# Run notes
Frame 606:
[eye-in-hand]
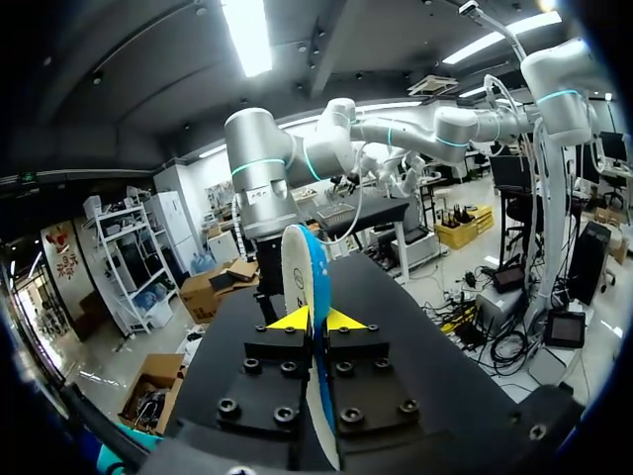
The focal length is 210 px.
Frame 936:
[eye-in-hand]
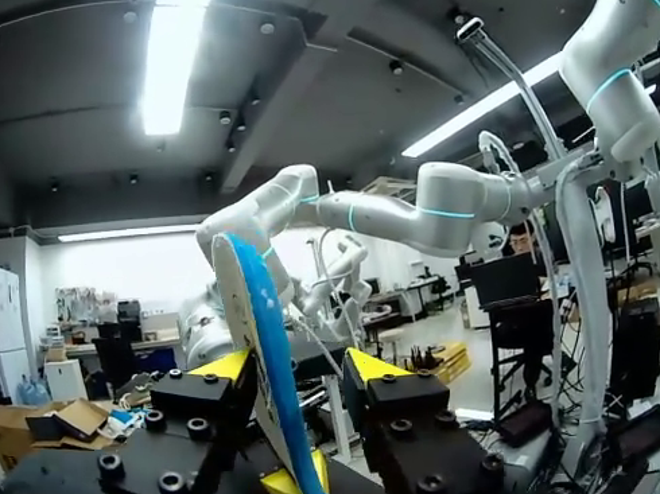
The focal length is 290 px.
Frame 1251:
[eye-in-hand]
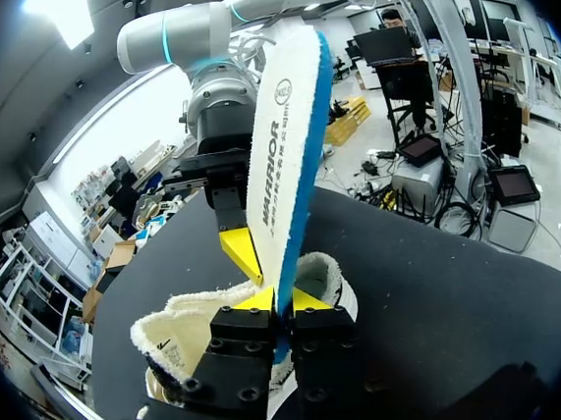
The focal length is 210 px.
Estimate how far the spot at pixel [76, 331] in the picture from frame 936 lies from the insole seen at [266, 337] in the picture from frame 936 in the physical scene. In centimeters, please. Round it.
517cm.
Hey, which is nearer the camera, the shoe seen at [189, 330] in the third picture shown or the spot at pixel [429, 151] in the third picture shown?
The shoe seen at [189, 330] in the third picture shown.
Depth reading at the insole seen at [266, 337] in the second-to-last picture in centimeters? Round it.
10cm.
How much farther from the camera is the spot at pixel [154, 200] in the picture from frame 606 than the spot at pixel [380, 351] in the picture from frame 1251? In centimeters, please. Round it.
302cm.
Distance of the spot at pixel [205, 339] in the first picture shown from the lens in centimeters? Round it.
58cm.
